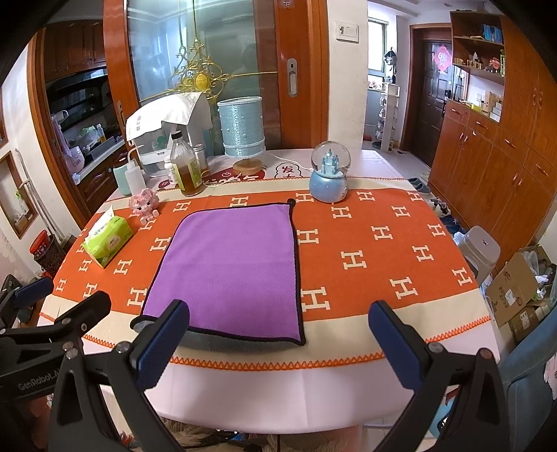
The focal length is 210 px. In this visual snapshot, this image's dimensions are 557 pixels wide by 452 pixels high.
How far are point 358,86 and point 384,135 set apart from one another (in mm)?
2440

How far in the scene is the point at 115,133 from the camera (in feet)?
4.87

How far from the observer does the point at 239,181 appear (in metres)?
0.64

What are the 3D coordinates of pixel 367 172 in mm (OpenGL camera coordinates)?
(299, 224, -654)

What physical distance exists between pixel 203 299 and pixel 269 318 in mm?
123

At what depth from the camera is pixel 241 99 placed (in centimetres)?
54.0

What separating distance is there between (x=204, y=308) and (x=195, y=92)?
0.73m

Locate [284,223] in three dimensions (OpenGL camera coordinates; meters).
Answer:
(0.011, 0.036, -0.474)

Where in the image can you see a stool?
(482, 249)

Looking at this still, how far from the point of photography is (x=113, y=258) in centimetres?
42.8

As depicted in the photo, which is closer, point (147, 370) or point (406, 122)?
point (147, 370)

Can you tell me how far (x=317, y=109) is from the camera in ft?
2.34

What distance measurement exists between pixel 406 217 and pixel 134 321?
64.1 cm

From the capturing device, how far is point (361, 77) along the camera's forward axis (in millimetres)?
604

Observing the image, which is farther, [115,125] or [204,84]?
[115,125]

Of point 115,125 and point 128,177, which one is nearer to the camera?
point 128,177

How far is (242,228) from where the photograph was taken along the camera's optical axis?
0.47 m

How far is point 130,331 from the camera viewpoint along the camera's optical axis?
29.8 centimetres
